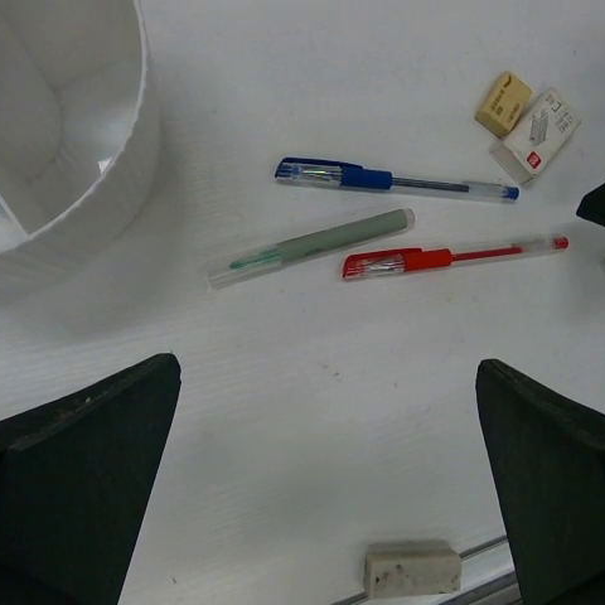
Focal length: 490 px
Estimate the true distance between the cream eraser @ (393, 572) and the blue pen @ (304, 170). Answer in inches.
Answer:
Best guess: 8.7 in.
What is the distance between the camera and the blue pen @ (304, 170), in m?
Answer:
0.264 m.
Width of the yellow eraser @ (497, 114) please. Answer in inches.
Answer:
0.9 in, roughly.
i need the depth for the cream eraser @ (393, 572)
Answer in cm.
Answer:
About 26.4 cm.
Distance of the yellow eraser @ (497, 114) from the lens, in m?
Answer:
It's 0.292 m away.
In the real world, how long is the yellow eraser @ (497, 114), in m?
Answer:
I'd say 0.034 m.
